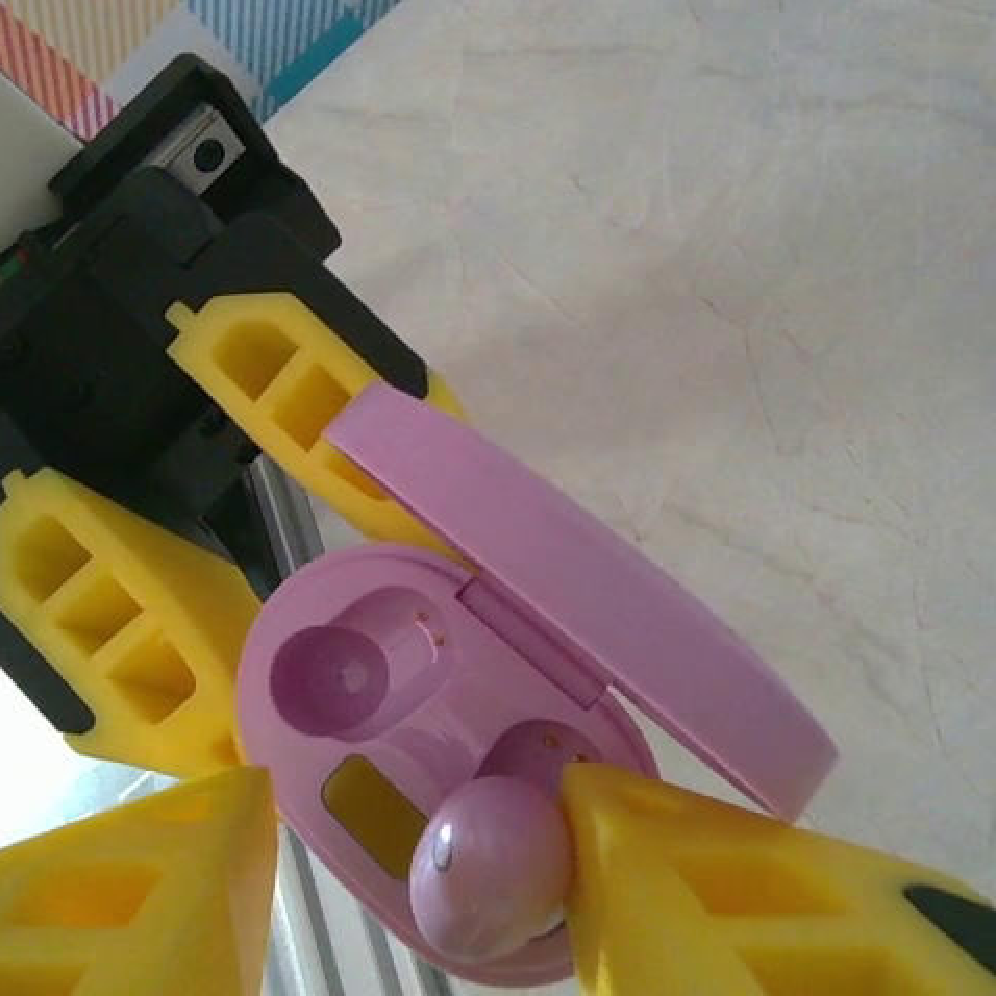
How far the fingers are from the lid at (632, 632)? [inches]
1.4 in away.
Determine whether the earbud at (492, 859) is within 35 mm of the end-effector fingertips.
yes
